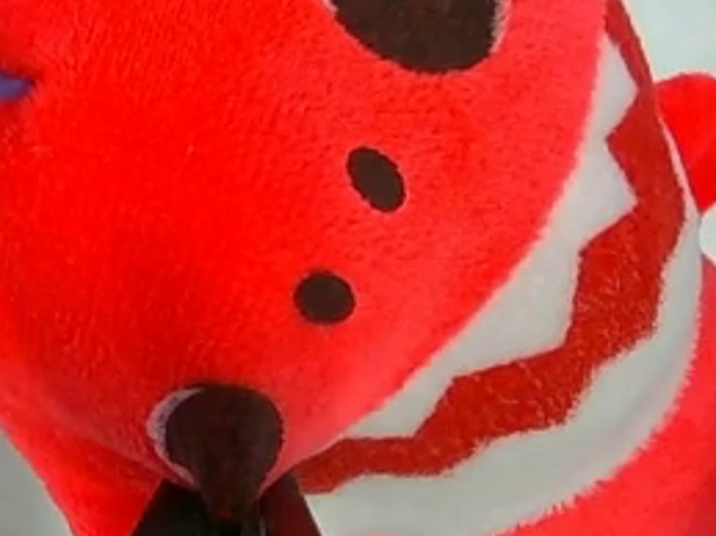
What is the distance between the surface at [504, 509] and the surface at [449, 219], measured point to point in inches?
A string stretched from the surface at [504, 509] to the surface at [449, 219] would measure 2.0 inches.
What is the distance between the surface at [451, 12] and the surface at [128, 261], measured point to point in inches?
A string stretched from the surface at [451, 12] to the surface at [128, 261] would measure 1.8 inches.
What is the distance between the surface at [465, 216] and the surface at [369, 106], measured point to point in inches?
A string stretched from the surface at [465, 216] to the surface at [369, 106] would measure 0.7 inches.
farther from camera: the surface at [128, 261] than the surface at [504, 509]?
no
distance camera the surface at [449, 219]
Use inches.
The distance from the camera to the surface at [449, 219] is 4.9 inches.
